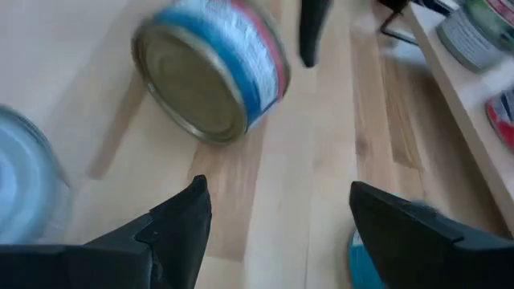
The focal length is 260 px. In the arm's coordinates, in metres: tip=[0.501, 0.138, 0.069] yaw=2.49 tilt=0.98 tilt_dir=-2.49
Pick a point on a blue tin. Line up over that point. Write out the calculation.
Blue tin: pixel (17, 173)
Where the gripper would land: (239, 228)
Gap right in the picture ≈ -0.104 m
Gap up in the picture ≈ 0.003 m
Picture right, in the arm's axes = (cos(yaw), sin(yaw)) = (cos(2.49), sin(2.49)) = (-0.795, 0.606)
Picture up, in the arm's axes = (-sin(yaw), cos(yaw)) = (-0.606, -0.795)
Move = gap right × picture right + gap up × picture up = -0.104 × (-0.795, 0.606) + 0.003 × (-0.606, -0.795) = (0.081, -0.065) m
Target = tip + move = (0.501, 0.138) + (0.081, -0.065) = (0.582, 0.073) m
Length of the move = √(0.081² + (-0.065)²) = 0.104 m
Lined up to begin with (within 0.02 m)? 0.104 ≥ 0.02, so no
